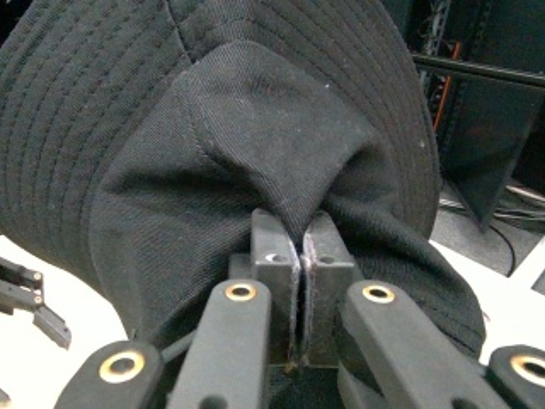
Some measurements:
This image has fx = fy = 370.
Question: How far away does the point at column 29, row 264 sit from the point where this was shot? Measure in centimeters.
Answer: 50.0

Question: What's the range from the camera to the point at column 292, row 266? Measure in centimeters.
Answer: 7.5

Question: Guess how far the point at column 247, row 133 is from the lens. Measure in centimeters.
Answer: 8.7

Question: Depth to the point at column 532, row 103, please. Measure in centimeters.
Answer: 124.0

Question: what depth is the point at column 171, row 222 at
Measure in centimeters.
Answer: 9.1

